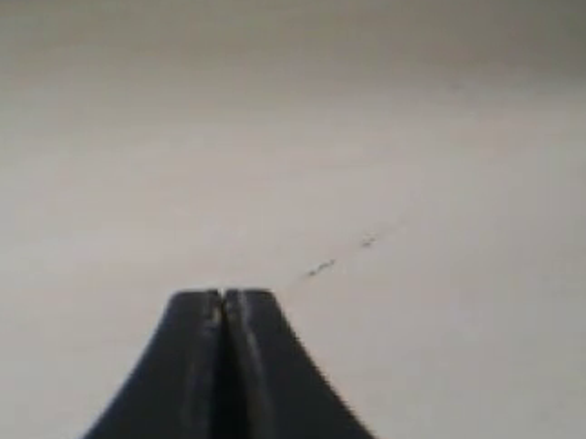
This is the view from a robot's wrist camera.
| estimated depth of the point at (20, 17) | 61.8 cm. |
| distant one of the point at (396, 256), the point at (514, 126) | The point at (514, 126). |
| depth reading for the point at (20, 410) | 34.1 cm. |
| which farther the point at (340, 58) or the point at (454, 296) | The point at (340, 58). |
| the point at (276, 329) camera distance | 10.6 cm. |
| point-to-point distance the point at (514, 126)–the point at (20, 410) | 25.9 cm. |
